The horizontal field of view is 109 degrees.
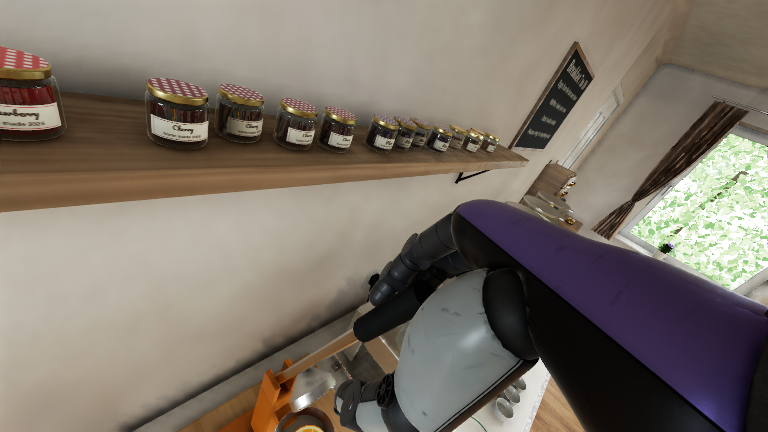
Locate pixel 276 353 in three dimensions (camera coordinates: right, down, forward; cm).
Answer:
(-30.3, 38.7, 78.2)

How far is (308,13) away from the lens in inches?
13.08

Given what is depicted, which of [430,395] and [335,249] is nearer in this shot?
[430,395]

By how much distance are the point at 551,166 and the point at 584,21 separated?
1.111 meters

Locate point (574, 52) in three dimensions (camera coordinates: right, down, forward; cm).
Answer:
(64.7, -55.6, 94.5)

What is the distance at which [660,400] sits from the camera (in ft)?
0.210

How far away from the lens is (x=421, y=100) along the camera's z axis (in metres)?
0.572

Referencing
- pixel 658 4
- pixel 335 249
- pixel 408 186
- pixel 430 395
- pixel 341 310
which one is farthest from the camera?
pixel 658 4

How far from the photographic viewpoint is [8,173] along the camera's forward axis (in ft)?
0.498

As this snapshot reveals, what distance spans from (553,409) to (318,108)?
2621 mm

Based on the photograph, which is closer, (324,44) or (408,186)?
(324,44)

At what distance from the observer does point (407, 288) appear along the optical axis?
0.843 ft

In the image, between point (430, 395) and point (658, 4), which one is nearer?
point (430, 395)

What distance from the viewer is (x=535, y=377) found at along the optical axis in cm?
105.4

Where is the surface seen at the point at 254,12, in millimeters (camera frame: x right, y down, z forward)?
(-138, -217, 296)

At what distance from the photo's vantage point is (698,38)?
194.7cm

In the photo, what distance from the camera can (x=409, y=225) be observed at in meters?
0.915

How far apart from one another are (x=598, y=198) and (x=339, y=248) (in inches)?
137.41

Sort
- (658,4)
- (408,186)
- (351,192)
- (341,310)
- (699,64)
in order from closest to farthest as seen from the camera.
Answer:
(351,192) → (408,186) → (341,310) → (658,4) → (699,64)

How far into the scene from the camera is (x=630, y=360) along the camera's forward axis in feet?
0.231

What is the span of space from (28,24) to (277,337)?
732 millimetres

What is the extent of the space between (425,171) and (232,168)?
30.6cm

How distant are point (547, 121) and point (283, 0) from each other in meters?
1.240
